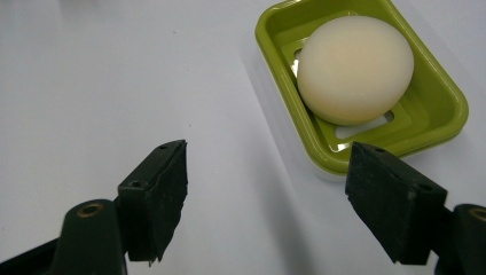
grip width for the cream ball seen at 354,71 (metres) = 0.06
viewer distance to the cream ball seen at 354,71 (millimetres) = 139
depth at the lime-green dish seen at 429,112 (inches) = 6
